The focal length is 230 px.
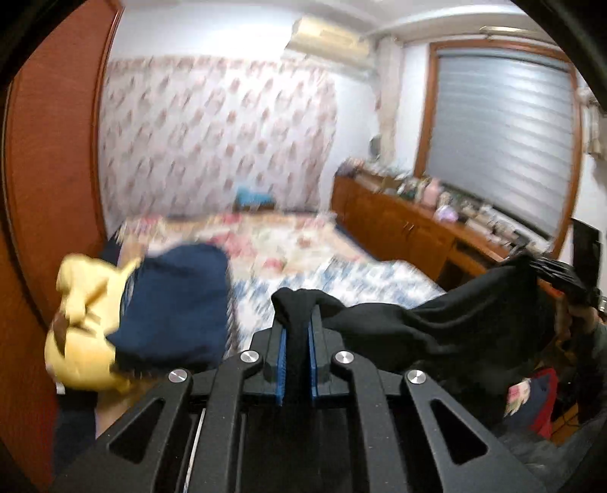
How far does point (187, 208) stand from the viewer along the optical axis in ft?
6.46

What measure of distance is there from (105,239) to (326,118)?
208.2cm

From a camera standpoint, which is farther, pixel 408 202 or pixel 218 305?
pixel 408 202

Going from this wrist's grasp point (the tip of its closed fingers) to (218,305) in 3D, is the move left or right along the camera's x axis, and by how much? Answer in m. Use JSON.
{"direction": "left", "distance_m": 0.108}

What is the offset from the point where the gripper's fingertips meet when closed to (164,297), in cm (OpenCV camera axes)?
(-19.1, 2.3, 16.7)

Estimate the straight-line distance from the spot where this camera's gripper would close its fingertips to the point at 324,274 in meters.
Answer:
0.45

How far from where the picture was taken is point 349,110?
2031 mm

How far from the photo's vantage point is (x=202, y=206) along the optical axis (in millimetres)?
2013

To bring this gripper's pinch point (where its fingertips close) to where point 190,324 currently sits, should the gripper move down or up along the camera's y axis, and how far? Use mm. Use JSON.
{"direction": "down", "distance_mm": 51}

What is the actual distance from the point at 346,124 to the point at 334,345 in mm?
2481

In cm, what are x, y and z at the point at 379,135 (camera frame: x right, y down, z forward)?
(81.1, -120.3, 203.9)

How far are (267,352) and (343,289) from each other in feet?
1.51

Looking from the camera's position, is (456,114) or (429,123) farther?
(429,123)

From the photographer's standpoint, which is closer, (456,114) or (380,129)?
(456,114)

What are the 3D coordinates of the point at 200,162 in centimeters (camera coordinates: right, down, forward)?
(-86.2, -83.1, 184.1)

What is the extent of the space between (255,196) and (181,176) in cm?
71.7

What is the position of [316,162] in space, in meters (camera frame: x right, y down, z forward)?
(0.179, -0.929, 2.190)

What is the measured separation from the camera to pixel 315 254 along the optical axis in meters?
1.20

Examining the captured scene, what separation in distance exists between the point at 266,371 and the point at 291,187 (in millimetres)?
2262

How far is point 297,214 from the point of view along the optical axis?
1688mm

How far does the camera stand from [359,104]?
6.633 feet

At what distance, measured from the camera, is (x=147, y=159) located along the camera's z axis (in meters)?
1.65

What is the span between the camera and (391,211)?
66.20 inches

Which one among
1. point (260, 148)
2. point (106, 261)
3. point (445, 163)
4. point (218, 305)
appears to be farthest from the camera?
point (260, 148)

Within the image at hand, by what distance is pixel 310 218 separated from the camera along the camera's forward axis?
5.452ft

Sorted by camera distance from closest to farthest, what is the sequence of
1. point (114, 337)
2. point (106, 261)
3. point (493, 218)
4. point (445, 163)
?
point (114, 337) → point (106, 261) → point (493, 218) → point (445, 163)

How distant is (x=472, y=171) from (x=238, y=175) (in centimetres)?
198.8
